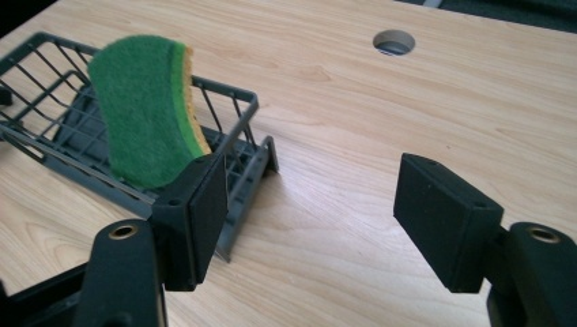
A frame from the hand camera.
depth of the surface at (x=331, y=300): 21.8cm.
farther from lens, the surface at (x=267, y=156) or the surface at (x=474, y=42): The surface at (x=474, y=42).
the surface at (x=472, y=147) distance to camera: 27.2cm.
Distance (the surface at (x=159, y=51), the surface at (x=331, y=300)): 20.9cm.
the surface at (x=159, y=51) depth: 18.7cm.
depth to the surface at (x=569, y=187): 24.4cm.
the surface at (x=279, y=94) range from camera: 33.2cm.
